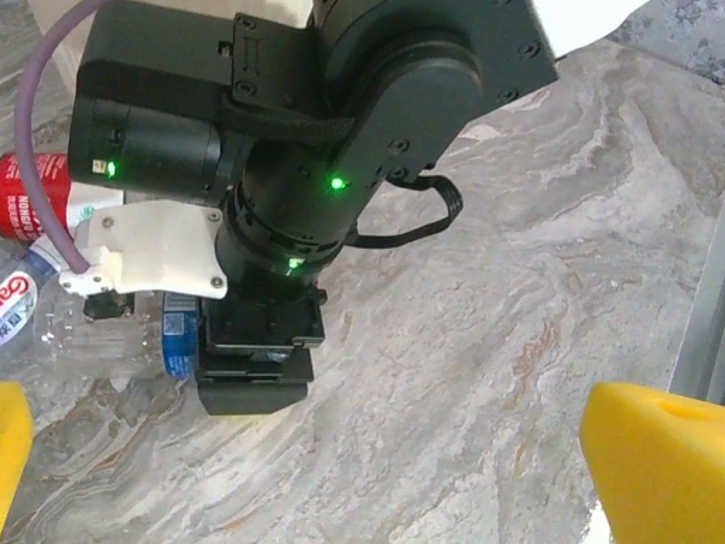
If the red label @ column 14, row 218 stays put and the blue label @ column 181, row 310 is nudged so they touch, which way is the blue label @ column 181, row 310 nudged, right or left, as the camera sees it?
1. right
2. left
2. left

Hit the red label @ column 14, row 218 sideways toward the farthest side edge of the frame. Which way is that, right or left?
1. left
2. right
2. right

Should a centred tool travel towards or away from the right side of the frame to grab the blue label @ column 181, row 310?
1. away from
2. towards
1. away from

